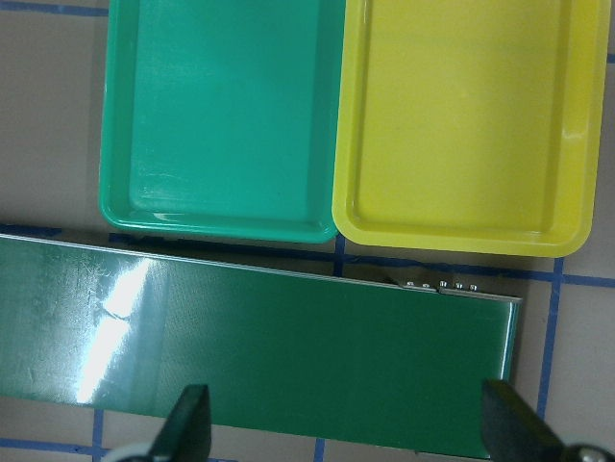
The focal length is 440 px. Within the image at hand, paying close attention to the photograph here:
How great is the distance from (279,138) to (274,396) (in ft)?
0.856

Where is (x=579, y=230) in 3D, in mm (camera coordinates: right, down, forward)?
(273, 2, 454)

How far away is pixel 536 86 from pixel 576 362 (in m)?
0.304

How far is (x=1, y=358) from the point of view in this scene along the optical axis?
1.365 feet

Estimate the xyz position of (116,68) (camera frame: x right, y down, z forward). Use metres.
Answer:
(-0.200, -0.162, 0.450)

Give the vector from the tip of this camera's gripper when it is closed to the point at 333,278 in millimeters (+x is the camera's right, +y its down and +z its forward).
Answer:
(9, -13, 259)

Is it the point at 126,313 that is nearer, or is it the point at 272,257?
the point at 126,313

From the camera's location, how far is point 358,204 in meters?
0.479

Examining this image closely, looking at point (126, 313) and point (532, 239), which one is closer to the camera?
point (126, 313)

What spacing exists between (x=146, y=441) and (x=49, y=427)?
11.0 cm

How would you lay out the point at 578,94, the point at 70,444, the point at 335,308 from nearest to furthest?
the point at 335,308 → the point at 578,94 → the point at 70,444

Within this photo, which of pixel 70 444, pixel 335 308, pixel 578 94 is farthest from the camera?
pixel 70 444

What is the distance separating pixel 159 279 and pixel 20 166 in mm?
219

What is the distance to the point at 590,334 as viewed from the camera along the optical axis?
486mm

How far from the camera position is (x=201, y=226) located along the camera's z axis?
457 millimetres

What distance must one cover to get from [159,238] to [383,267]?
9.68 inches

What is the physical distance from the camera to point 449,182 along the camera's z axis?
18.86 inches

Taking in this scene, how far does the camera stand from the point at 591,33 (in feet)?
1.476

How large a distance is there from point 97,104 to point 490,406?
1.584 ft

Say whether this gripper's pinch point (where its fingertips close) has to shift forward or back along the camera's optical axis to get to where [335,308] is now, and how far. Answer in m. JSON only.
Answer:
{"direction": "forward", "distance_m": 0.254}

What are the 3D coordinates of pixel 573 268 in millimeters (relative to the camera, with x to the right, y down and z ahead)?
(284, 44, 483)

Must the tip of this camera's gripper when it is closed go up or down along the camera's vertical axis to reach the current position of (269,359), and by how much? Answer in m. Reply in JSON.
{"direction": "down", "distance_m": 0.063}

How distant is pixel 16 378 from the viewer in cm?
41.7

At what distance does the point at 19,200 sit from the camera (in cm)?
48.1

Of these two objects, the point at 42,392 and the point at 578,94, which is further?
the point at 578,94

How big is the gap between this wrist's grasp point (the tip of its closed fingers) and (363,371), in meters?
0.270

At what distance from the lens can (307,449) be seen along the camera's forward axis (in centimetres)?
49.1
